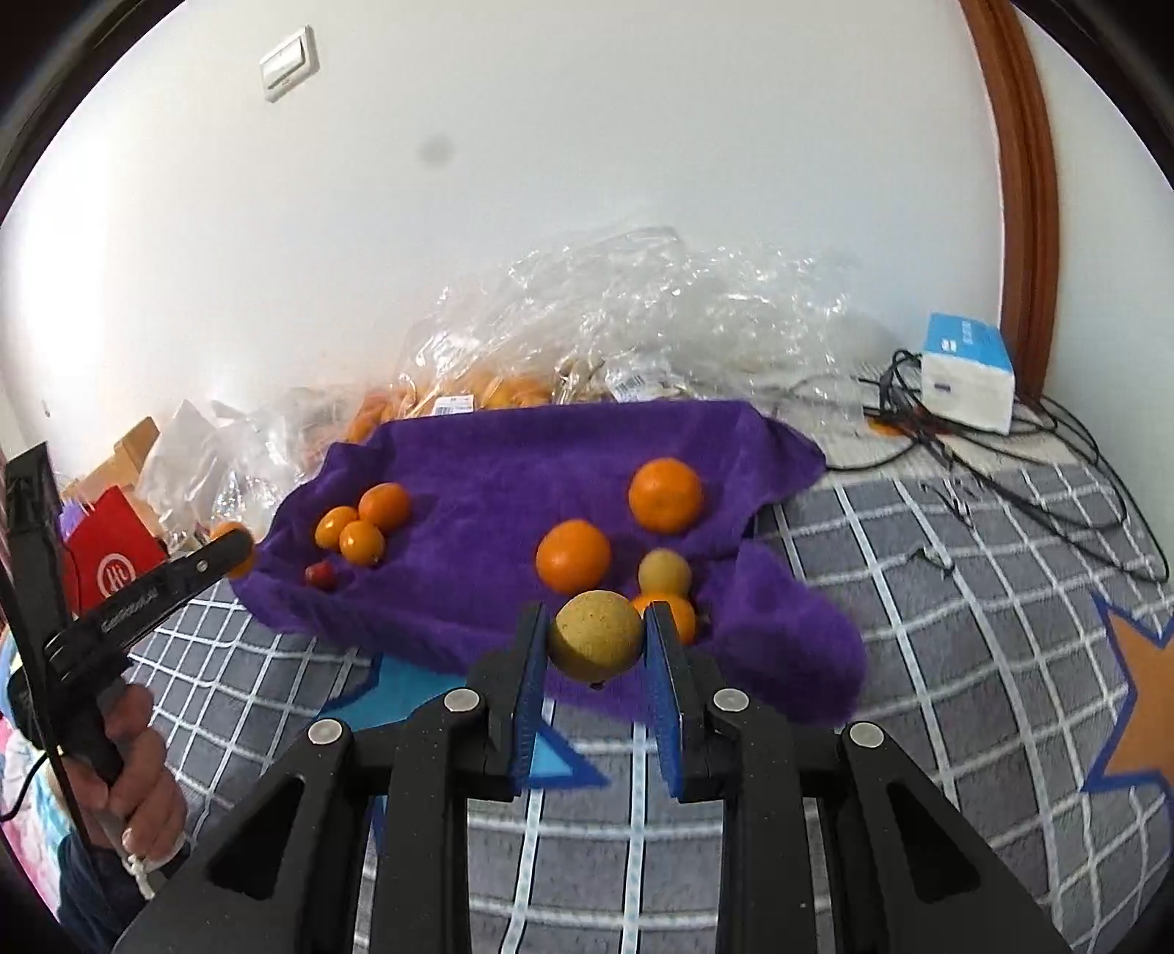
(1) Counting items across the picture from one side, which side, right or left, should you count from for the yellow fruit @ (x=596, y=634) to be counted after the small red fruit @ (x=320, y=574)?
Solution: left
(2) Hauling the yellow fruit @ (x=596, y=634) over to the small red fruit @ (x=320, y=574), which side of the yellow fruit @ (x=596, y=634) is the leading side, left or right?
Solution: left
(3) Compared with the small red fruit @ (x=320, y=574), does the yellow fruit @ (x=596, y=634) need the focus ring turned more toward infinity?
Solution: no
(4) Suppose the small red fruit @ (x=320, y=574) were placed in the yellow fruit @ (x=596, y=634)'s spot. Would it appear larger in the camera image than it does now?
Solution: yes
